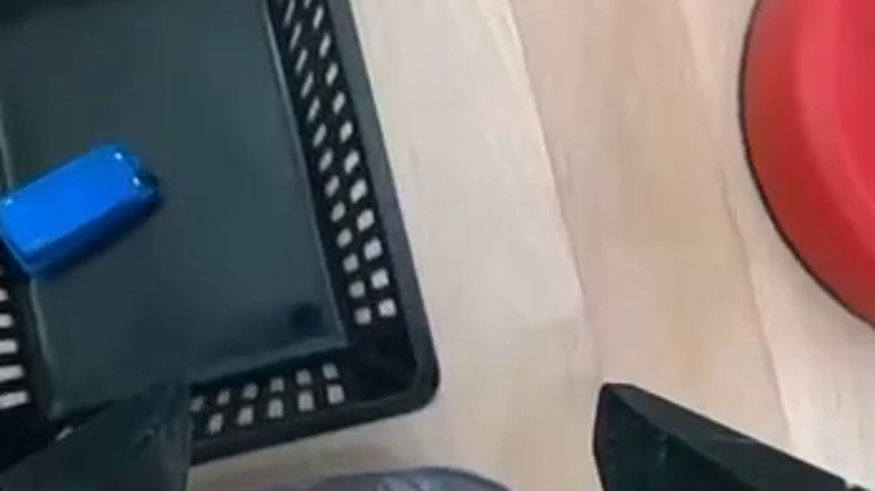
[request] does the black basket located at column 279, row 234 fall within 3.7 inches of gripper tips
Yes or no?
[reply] no
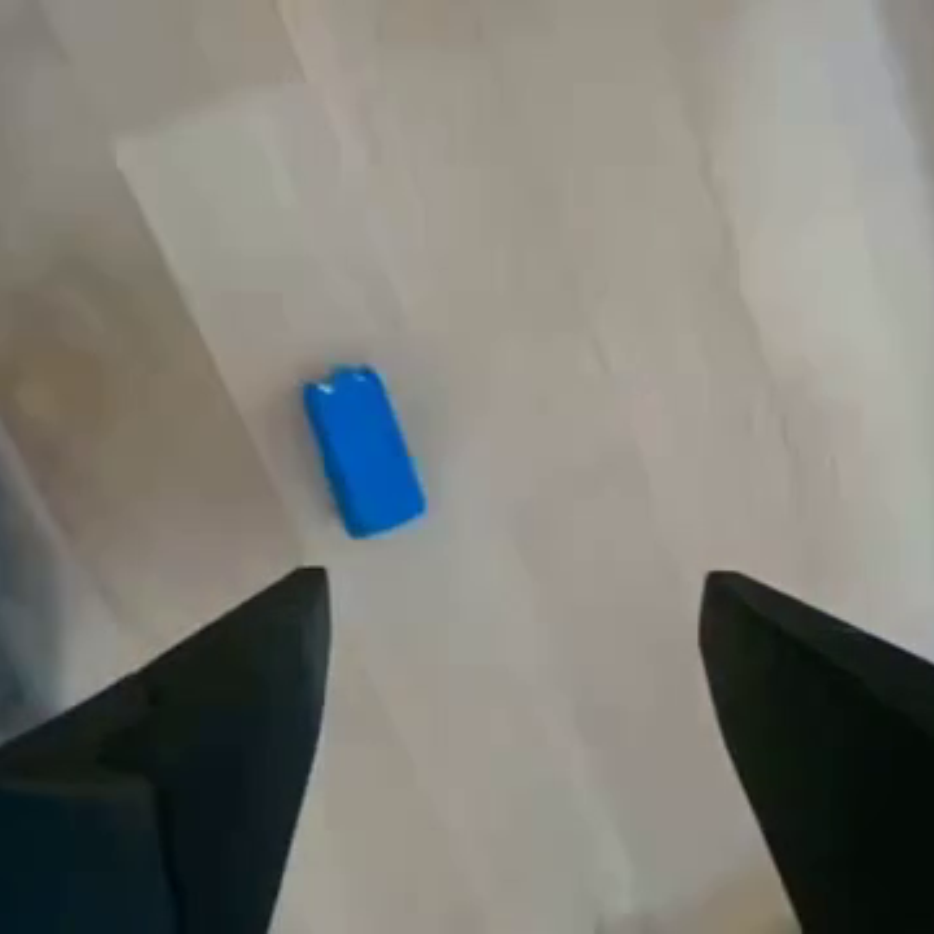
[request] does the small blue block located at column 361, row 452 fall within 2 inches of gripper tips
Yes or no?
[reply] no
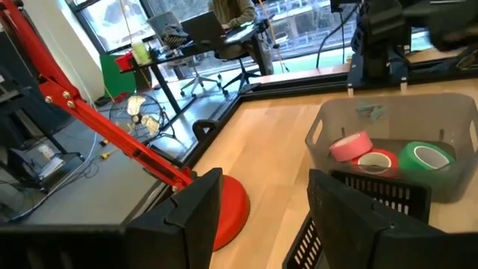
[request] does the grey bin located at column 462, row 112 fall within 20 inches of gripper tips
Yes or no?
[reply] yes
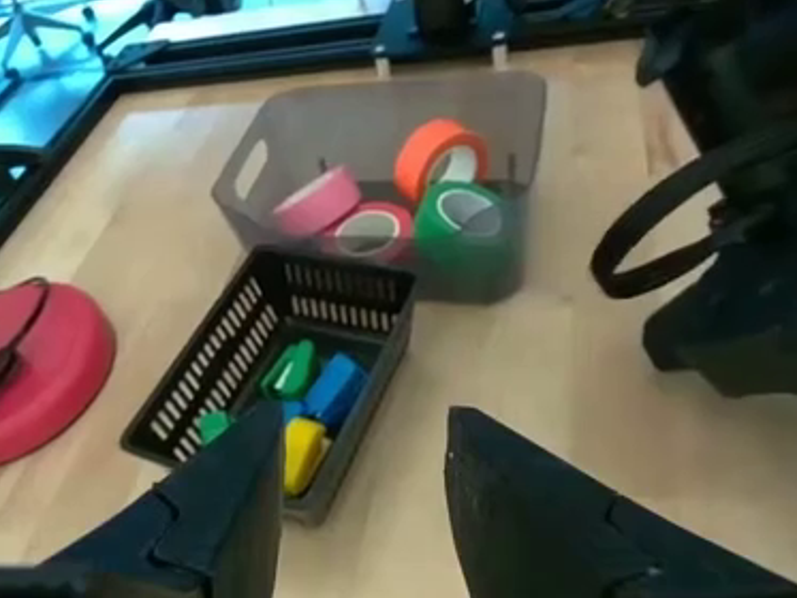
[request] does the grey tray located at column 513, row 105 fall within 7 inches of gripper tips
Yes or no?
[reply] no
